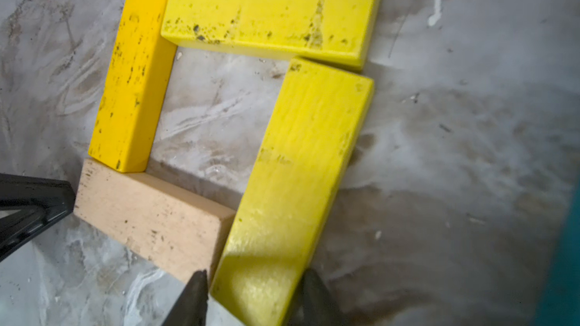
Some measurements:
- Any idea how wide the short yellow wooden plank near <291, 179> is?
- It's about 30mm across.
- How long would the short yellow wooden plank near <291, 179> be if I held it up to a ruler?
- around 88mm
